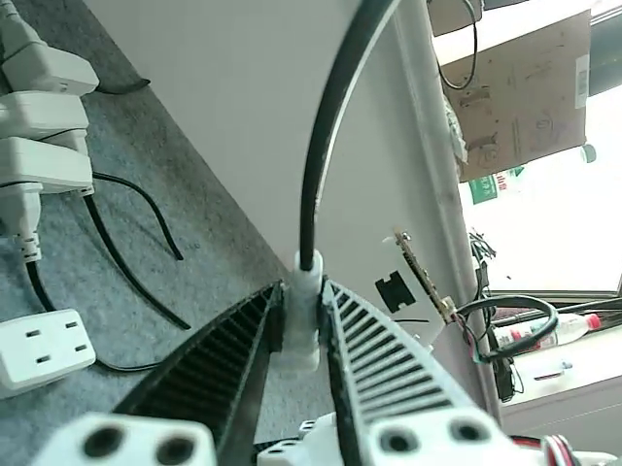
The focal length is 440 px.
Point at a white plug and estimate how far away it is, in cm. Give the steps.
Position in the image: (46, 347)
Edges: (28, 317), (49, 381)
Apparent span = √((49 − 28)² + (381 − 317)²) = 67 px
Physical span ≈ 2.9 cm
Depth = focal length × physical span ÷ apparent span = 440 × 2.9 ÷ 67 = 19.0 cm
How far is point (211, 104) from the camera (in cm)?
45.4
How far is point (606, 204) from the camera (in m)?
1.871
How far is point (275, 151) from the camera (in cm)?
50.6
